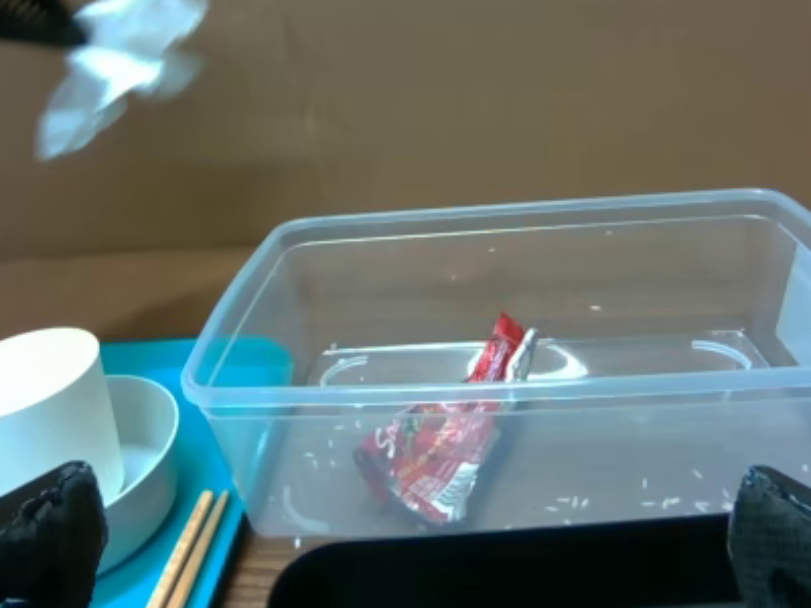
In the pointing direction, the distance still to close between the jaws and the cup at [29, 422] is 0.159 m.
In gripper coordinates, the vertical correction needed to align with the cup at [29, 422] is 0.114 m down.
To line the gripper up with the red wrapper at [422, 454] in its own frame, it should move 0.003 m right and 0.127 m down.
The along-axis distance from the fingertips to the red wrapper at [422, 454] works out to 0.155 m.
